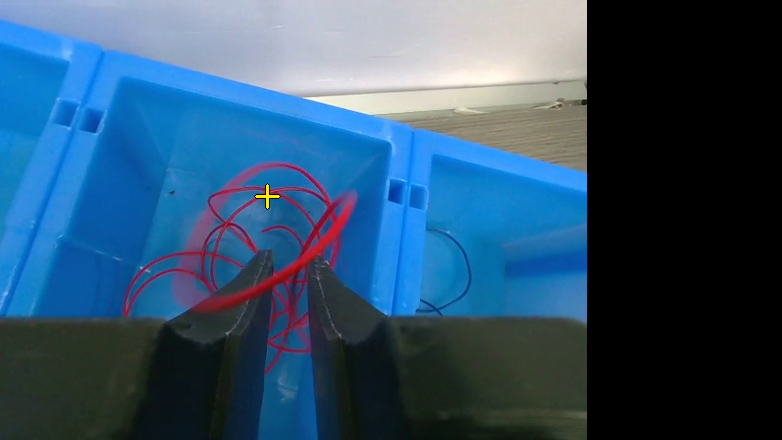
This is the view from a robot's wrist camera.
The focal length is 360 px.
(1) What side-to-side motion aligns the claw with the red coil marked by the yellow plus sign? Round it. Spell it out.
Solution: two centimetres left
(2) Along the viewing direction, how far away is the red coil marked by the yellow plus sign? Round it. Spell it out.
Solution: twenty-seven centimetres
